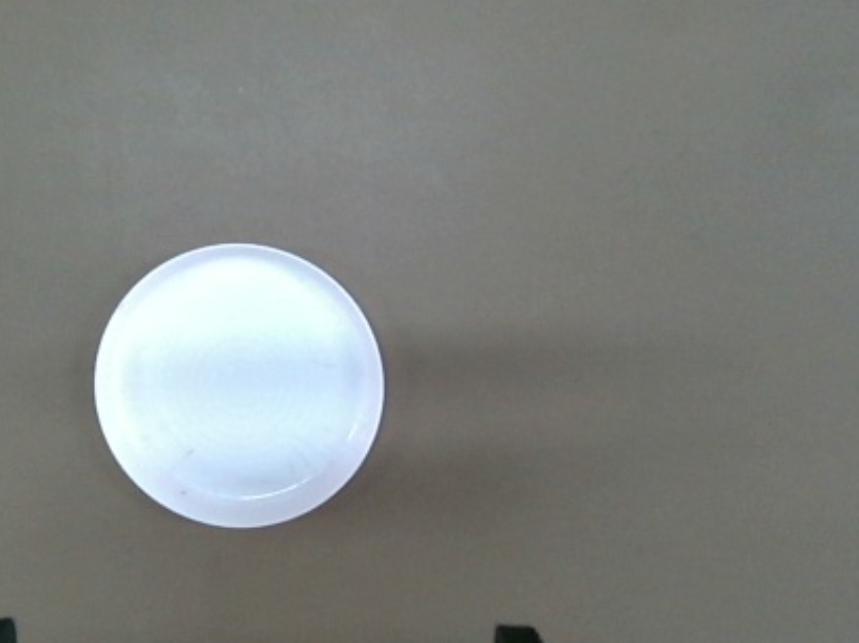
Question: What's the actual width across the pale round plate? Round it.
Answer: Around 7 inches.

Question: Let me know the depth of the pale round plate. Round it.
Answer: Around 21 inches.

